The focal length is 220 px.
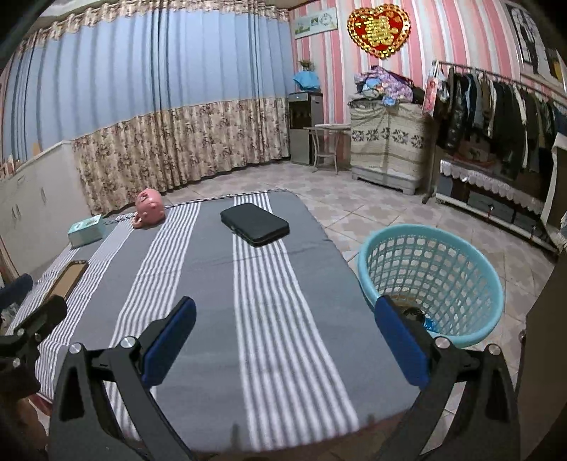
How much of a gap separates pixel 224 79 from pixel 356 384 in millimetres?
2907

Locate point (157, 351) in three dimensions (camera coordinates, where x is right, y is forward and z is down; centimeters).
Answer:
(-4.8, 6.4, 4.5)

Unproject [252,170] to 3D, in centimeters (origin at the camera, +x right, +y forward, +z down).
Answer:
(-41.9, 273.2, -80.1)

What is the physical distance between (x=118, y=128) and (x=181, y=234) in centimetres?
215.4

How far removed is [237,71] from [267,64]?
0.457 metres

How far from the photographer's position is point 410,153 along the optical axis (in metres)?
1.631

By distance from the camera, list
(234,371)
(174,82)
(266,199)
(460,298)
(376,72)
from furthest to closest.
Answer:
(174,82)
(376,72)
(266,199)
(460,298)
(234,371)

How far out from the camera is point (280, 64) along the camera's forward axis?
2.426 meters

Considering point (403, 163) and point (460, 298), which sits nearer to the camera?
point (460, 298)

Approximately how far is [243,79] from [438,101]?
2.241 metres

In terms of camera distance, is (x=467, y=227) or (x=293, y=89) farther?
(x=293, y=89)

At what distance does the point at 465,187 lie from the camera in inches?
54.92

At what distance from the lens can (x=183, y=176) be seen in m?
2.310

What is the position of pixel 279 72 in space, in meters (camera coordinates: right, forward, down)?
(-0.067, 2.478, -2.251)

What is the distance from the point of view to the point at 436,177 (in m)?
1.654

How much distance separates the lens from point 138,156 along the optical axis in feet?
6.074

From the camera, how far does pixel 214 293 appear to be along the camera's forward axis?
272 millimetres

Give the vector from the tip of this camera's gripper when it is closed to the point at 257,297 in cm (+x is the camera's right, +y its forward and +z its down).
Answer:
(-3.5, 13.5, 4.4)

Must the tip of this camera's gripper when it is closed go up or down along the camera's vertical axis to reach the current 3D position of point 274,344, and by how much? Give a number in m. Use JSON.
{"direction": "down", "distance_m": 0.077}

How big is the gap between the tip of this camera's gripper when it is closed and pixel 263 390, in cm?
10.6

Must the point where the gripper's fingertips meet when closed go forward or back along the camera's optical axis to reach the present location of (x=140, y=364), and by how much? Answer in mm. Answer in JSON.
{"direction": "back", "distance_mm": 75}

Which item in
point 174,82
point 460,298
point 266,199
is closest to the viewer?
point 460,298

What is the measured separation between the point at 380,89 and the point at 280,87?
1571 mm

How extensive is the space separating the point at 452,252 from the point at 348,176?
7.193ft

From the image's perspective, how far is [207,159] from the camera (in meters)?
2.450

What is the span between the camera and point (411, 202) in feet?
5.451
